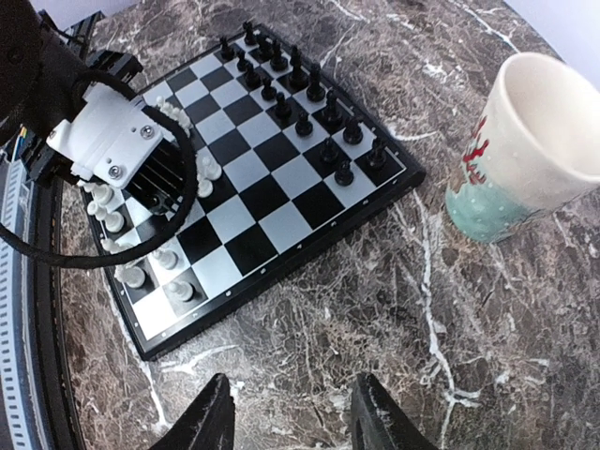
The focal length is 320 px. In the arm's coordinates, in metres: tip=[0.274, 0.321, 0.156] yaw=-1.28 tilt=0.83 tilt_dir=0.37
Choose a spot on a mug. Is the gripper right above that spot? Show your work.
Mug: at (530, 159)
Going straight down, the gripper lands at: (310, 364)
Offset right in the picture ≈ 0.122 m
Offset up in the picture ≈ 0.093 m
Picture right, in the arm's axes = (cos(yaw), sin(yaw)) = (cos(-1.28), sin(-1.28)) = (0.287, -0.958)
Picture up, in the arm's axes = (-sin(yaw), cos(yaw)) = (0.958, 0.287)
Move = offset right × picture right + offset up × picture up = 0.122 × (0.287, -0.958) + 0.093 × (0.958, 0.287) = (0.124, -0.090) m
New position = tip + move = (0.274, 0.321) + (0.124, -0.090) = (0.398, 0.231) m
Distance to move = √(0.124² + (-0.090)²) = 0.153 m
Lined up (within 0.02 m)? 0.153 ≥ 0.02, so no
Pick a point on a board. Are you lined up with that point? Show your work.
Board: at (277, 208)
Going straight down, the gripper lands at: (310, 364)
Offset right in the picture ≈ -0.022 m
Offset up in the picture ≈ 0.121 m
Picture right, in the arm's axes = (cos(yaw), sin(yaw)) = (cos(-1.28), sin(-1.28)) = (0.287, -0.958)
Picture up, in the arm's axes = (-sin(yaw), cos(yaw)) = (0.958, 0.287)
Move = offset right × picture right + offset up × picture up = -0.022 × (0.287, -0.958) + 0.121 × (0.958, 0.287) = (0.110, 0.056) m
New position = tip + move = (0.274, 0.321) + (0.110, 0.056) = (0.384, 0.377) m
Distance to move = √(0.110² + 0.056²) = 0.123 m
Lined up (within 0.02 m)? 0.123 ≥ 0.02, so no
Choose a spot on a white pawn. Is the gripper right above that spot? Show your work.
White pawn: at (211, 169)
Going straight down, the gripper lands at: (310, 364)
Offset right in the picture ≈ -0.079 m
Offset up in the picture ≈ 0.157 m
Picture right, in the arm's axes = (cos(yaw), sin(yaw)) = (cos(-1.28), sin(-1.28)) = (0.287, -0.958)
Picture up, in the arm's axes = (-sin(yaw), cos(yaw)) = (0.958, 0.287)
Move = offset right × picture right + offset up × picture up = -0.079 × (0.287, -0.958) + 0.157 × (0.958, 0.287) = (0.128, 0.121) m
New position = tip + move = (0.274, 0.321) + (0.128, 0.121) = (0.402, 0.442) m
Distance to move = √(0.128² + 0.121²) = 0.176 m
Lined up (within 0.02 m)? 0.176 ≥ 0.02, so no
